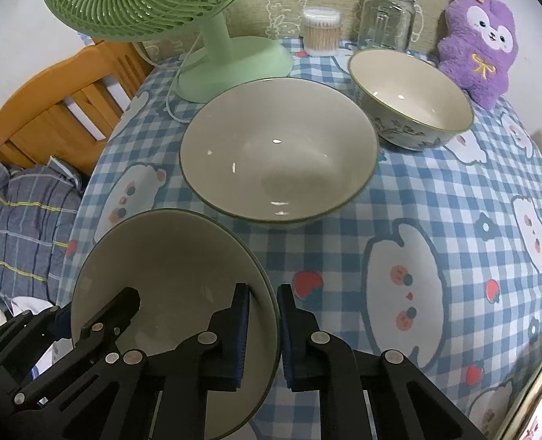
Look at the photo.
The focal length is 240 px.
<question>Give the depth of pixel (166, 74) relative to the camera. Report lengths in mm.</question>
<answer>about 314 mm</answer>
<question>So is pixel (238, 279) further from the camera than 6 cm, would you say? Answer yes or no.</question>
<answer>yes</answer>
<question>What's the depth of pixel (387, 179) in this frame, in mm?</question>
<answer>about 199 mm</answer>
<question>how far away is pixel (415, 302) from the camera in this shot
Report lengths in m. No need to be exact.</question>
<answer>about 0.15 m</answer>
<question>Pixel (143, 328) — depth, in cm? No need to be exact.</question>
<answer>about 13 cm</answer>
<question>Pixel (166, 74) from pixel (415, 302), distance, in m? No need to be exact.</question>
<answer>about 0.44 m</answer>
